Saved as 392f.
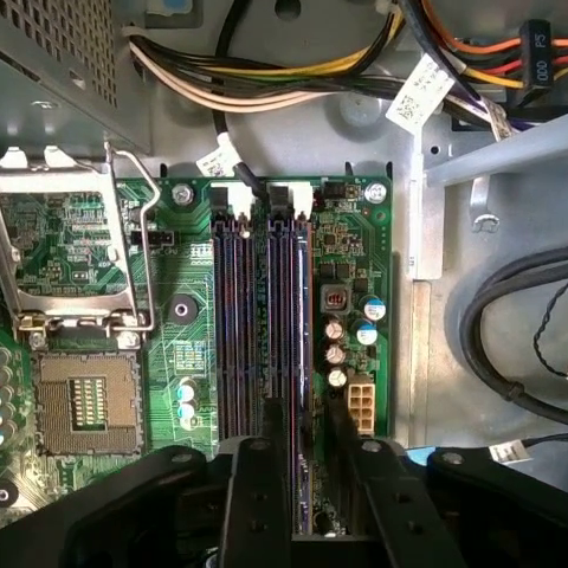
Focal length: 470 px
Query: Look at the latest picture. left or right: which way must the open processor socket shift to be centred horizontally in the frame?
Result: Right.
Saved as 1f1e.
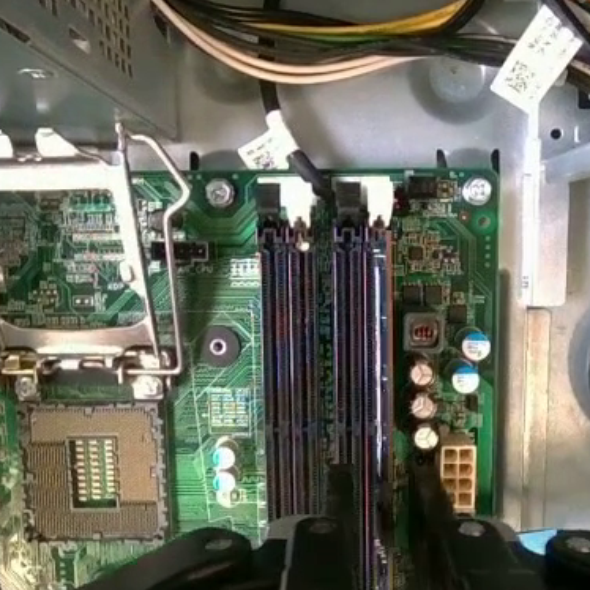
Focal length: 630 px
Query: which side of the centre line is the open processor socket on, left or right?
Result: Left.
